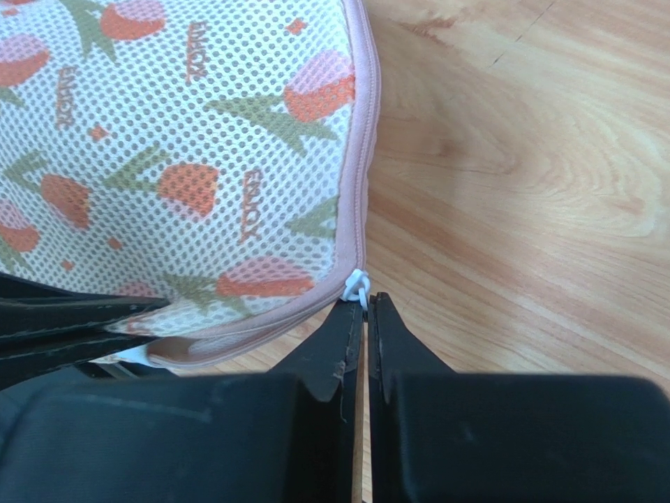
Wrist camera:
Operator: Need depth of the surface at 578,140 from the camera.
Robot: 172 millimetres.
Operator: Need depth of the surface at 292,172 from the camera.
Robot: 141 millimetres.
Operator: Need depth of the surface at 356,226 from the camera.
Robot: 130 millimetres.
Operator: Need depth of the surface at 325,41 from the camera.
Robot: 146 millimetres.
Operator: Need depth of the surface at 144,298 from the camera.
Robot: 144 millimetres.
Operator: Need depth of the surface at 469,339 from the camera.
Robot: 190 millimetres.
